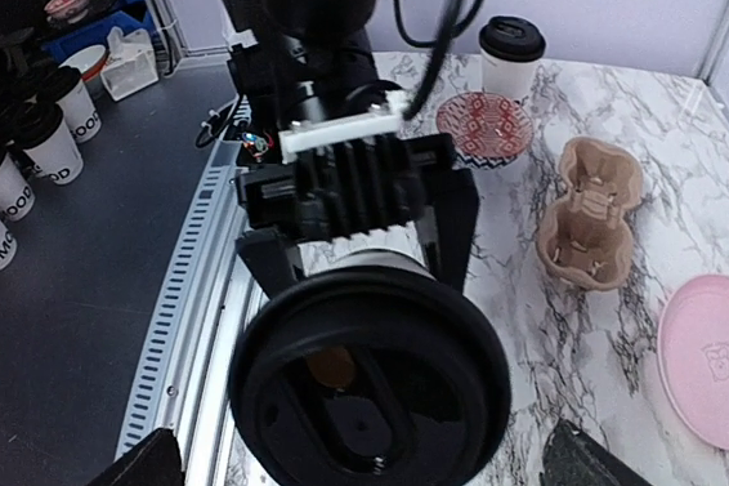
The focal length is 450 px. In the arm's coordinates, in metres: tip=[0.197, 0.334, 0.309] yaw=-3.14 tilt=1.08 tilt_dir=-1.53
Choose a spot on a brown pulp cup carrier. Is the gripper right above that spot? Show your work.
Brown pulp cup carrier: at (585, 236)
Going straight down, the gripper lands at: (370, 470)
Gap right in the picture ~ 0.232 m
Gap up in the picture ~ 0.245 m
Picture right, in the arm's axes = (cos(yaw), sin(yaw)) = (cos(-3.14), sin(-3.14)) = (-1.000, -0.002)
Picture up, in the arm's axes = (-sin(yaw), cos(yaw)) = (0.002, -1.000)
Move = gap right * picture right + gap up * picture up = 0.232 * (-1.000, -0.002) + 0.245 * (0.002, -1.000) = (-0.232, -0.245) m
Goal = tip + move = (0.197, 0.334) + (-0.232, -0.245) = (-0.035, 0.089) m
Length of the move = sqrt((-0.232)**2 + (-0.245)**2) = 0.337 m
Lined up (within 0.02 m)? 0.337 >= 0.02, so no
